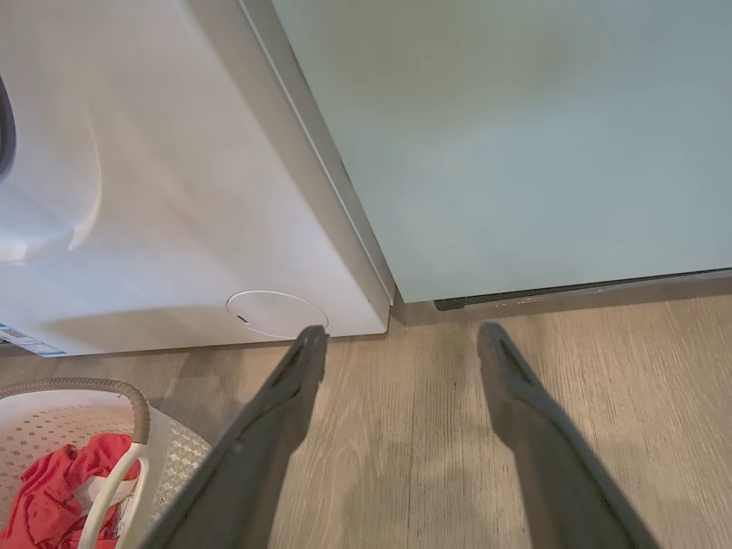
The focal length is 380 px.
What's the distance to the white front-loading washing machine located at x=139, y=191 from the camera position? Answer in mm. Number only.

287

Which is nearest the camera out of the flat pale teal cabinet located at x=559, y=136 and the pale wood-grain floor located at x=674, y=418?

flat pale teal cabinet

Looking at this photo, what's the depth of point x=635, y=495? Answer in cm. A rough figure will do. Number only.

29

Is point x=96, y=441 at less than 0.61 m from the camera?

Yes.

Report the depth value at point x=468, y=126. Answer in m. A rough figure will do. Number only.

0.22

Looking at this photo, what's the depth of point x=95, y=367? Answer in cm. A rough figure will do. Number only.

62

